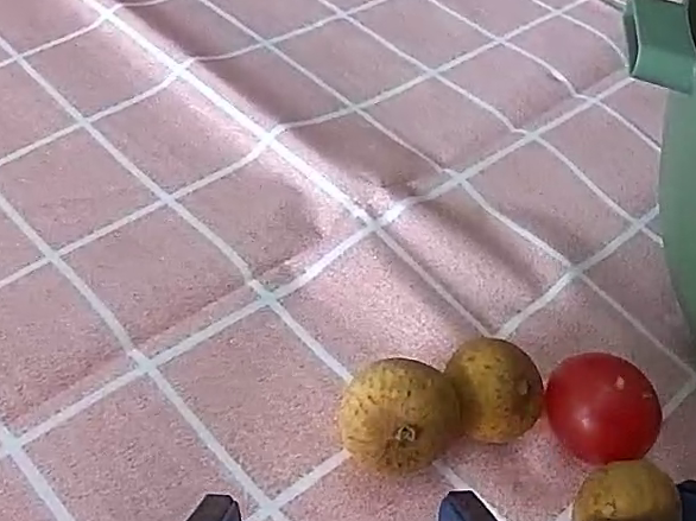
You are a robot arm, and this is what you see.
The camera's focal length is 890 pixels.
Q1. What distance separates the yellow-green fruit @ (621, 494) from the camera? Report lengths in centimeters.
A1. 17.9

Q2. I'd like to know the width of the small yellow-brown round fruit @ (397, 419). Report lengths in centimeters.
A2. 2.7

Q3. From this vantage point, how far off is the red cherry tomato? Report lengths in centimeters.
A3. 19.7

